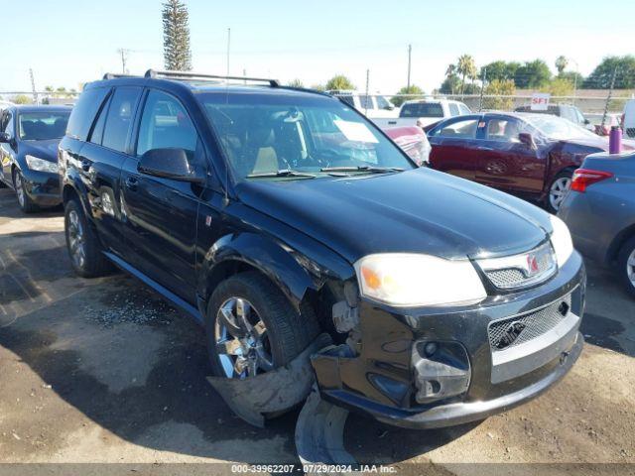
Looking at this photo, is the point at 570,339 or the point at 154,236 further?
the point at 154,236

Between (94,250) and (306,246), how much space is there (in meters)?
3.16

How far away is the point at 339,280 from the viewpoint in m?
2.33

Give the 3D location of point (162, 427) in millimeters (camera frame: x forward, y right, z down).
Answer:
(2902, -862, 1055)

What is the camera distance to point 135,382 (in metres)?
3.36

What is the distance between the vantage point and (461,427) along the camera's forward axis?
9.46ft

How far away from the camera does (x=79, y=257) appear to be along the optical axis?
516 centimetres

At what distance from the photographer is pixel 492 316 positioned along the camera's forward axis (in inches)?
89.9

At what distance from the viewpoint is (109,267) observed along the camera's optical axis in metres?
5.10

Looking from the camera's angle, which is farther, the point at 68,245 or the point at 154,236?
the point at 68,245

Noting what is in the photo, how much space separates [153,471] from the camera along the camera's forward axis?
256cm

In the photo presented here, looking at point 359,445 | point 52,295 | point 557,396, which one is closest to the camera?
point 359,445

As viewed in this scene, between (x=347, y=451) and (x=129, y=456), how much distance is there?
1.11m

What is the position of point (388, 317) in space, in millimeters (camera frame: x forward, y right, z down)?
(2217, 301, 339)

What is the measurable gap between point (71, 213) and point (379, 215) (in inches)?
149

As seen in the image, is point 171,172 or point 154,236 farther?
point 154,236

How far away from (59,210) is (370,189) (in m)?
7.17

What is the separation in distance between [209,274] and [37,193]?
20.1ft

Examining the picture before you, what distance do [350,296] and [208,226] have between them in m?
1.14

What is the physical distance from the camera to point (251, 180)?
3.02m

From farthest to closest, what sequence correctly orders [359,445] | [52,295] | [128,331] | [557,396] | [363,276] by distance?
[52,295] → [128,331] → [557,396] → [359,445] → [363,276]

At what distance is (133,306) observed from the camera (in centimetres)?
451

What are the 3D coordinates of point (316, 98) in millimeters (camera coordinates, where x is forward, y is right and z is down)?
(4059, -12, -1082)
